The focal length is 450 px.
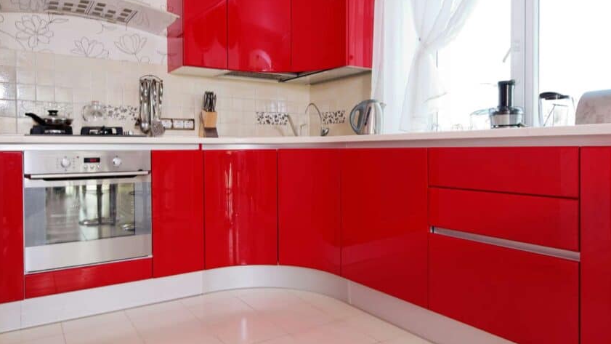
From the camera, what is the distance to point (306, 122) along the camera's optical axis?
11.2 feet

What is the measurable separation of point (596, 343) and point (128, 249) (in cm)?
195

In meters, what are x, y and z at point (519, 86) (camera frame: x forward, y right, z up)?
(2.18, 1.05, 0.42)

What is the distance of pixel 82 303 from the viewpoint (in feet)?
6.98

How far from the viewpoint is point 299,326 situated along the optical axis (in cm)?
202

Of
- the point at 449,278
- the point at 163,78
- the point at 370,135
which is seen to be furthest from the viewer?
the point at 163,78

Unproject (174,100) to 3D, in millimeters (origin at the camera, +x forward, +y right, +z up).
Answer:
(2893, -857, 472)

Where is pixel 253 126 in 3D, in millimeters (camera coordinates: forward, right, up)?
(3209, -379, 332)

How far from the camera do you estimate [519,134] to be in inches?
56.7

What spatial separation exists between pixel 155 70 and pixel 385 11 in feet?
4.88

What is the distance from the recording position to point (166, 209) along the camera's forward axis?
230cm

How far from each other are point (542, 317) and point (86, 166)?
196cm

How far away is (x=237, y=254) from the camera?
8.22 feet

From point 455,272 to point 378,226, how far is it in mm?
451

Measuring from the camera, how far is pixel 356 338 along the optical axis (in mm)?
1895

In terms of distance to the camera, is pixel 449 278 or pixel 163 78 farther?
pixel 163 78

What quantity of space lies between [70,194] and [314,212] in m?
1.21

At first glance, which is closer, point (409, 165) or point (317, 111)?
point (409, 165)

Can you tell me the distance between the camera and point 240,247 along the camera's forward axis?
2.51m

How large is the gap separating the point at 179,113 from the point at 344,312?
5.37 ft

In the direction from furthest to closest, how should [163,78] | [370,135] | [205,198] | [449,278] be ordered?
1. [163,78]
2. [205,198]
3. [370,135]
4. [449,278]

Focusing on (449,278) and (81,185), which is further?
(81,185)

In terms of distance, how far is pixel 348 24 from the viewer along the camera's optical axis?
8.87 feet
